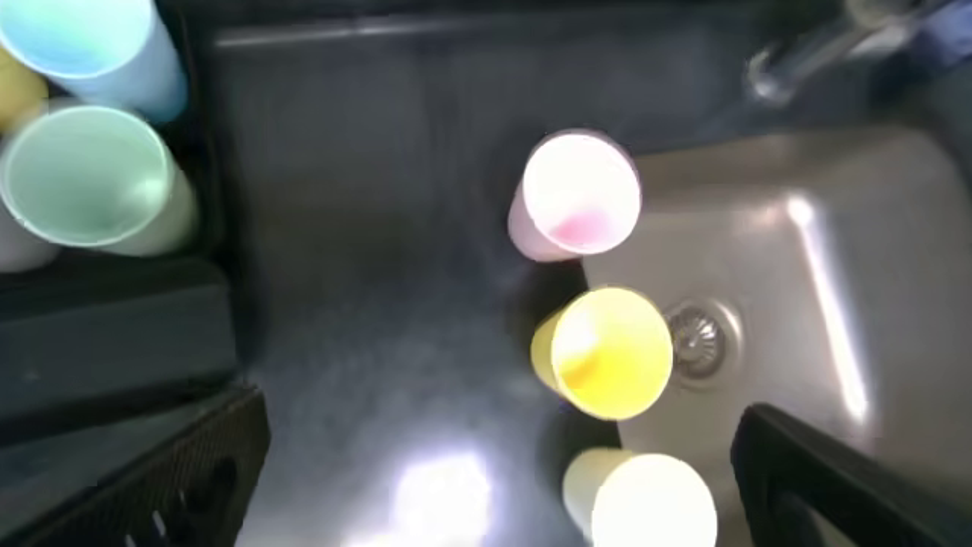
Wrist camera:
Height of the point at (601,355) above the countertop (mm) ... 28
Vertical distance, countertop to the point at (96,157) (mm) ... 63
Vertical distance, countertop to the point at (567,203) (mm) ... 23
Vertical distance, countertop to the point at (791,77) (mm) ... 38
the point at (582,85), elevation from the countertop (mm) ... 0
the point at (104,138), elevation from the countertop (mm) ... 72
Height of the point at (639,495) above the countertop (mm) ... 87
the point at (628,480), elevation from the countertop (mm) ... 84
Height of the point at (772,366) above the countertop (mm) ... 0
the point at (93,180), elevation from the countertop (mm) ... 51
